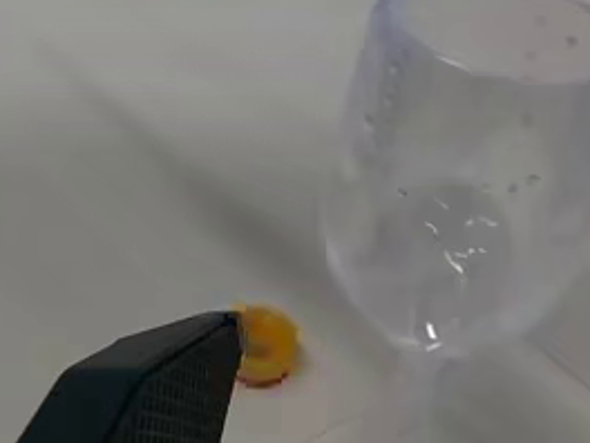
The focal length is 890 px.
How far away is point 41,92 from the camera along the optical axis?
0.468 meters

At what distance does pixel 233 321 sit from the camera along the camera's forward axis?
0.339ft

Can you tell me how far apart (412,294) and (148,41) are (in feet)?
1.153

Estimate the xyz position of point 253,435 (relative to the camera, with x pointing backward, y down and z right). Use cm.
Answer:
(-30.9, 7.5, -1.3)

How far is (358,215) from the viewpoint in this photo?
0.672 ft

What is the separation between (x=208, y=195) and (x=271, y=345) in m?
0.106

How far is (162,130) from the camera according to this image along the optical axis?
452mm

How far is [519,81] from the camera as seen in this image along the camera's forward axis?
0.172 m

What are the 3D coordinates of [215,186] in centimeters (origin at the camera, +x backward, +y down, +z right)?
(-42.0, -1.5, -3.4)

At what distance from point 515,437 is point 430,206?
156mm

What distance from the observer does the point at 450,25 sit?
0.200 meters

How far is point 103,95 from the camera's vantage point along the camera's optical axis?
0.472 m

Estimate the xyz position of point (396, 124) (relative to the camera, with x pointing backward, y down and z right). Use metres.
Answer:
(-0.188, -0.021, 0.023)

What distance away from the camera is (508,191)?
0.188m

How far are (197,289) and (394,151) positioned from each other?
0.622ft

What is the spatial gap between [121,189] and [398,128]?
0.804 ft

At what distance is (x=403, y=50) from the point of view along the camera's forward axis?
18.2 centimetres
